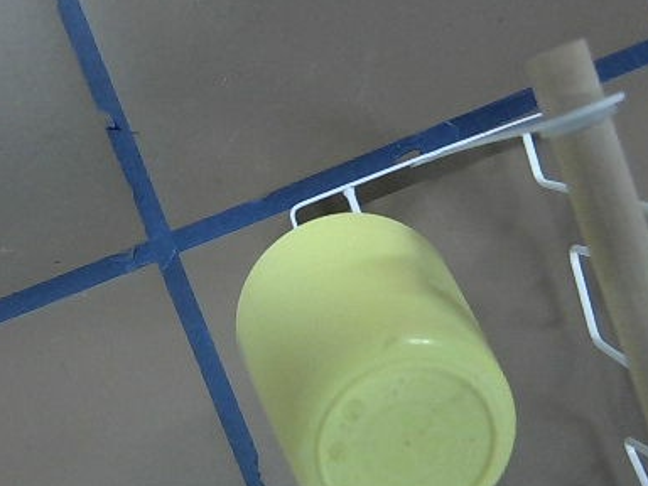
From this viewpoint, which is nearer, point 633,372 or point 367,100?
point 633,372

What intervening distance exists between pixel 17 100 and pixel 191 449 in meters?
0.172

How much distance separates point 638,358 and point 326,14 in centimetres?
21.7

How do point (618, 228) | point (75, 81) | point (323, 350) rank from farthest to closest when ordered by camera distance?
point (75, 81)
point (323, 350)
point (618, 228)

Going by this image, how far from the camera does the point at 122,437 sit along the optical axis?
344 mm

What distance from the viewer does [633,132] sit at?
353 millimetres

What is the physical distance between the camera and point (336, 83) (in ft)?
1.132

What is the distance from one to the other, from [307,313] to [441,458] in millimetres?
50

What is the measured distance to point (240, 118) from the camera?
1.125 feet

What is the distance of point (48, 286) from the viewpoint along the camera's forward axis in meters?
0.340

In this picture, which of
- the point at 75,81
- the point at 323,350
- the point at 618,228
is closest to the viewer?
the point at 618,228

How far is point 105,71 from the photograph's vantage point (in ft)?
1.112

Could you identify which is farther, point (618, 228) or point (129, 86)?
point (129, 86)

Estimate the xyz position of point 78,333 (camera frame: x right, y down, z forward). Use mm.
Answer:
(-109, 40, 342)

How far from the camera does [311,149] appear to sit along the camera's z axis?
0.345m

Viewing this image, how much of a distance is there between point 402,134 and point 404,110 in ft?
0.034

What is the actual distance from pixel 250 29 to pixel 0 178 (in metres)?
0.127

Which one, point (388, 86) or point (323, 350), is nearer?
point (323, 350)

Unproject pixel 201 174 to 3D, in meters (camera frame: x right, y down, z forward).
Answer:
(-0.054, -0.030, 0.343)

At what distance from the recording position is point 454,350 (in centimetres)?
19.0

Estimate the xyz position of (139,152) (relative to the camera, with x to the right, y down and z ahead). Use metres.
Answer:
(-0.081, -0.040, 0.341)

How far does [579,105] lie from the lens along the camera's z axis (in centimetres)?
17.4

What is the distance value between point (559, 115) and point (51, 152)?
236mm
